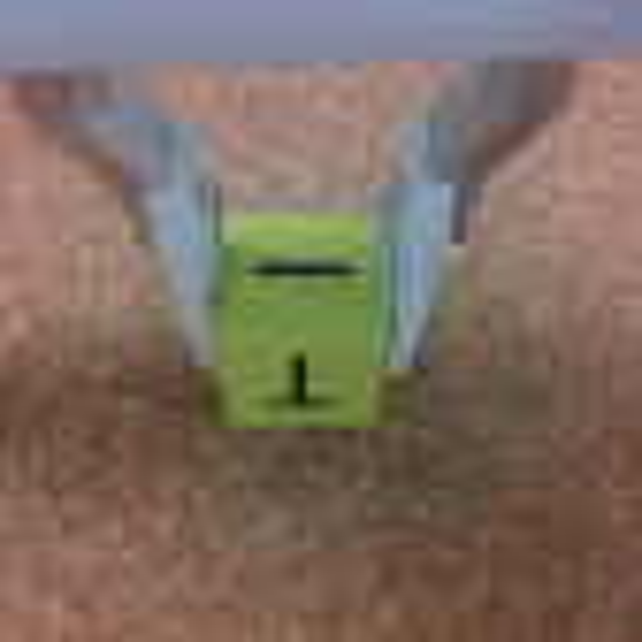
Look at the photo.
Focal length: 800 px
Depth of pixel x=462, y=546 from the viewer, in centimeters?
17.0 cm

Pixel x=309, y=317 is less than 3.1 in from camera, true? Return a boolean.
False

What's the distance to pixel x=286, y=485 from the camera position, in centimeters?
17.7 cm

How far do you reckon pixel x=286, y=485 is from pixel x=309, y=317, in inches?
1.5 in

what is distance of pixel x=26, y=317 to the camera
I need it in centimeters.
20.2 cm

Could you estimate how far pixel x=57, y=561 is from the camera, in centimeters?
16.4 cm

